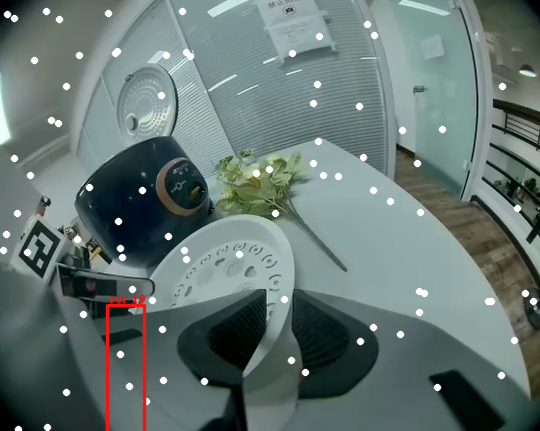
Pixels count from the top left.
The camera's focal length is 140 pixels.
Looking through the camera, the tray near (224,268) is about 196 millimetres away.
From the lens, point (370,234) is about 156 millimetres away.
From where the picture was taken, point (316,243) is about 179 millimetres away.
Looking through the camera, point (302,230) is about 207 millimetres away.
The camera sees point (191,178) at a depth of 260 millimetres.
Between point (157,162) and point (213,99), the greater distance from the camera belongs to point (213,99).
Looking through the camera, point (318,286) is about 134 millimetres away.
